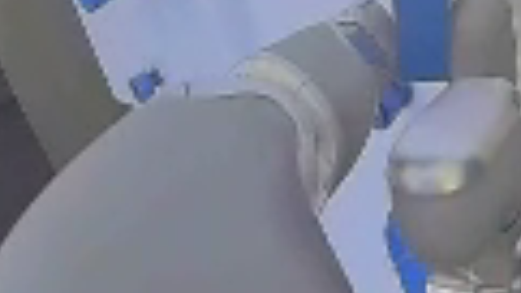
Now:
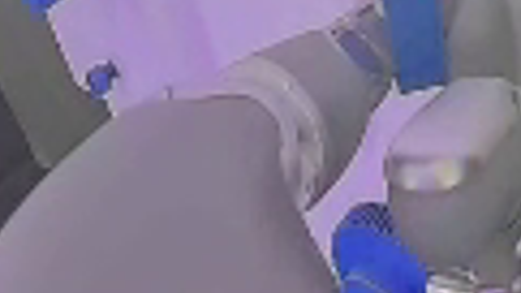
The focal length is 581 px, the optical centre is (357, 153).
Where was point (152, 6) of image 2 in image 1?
[202, 0]
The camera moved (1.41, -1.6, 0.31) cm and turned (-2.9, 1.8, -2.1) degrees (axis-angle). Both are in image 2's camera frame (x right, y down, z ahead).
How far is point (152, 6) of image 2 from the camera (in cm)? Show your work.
Same point in image 1: (202, 0)
Lens distortion: too large to triangulate
Estimated depth ~ 22.6 cm
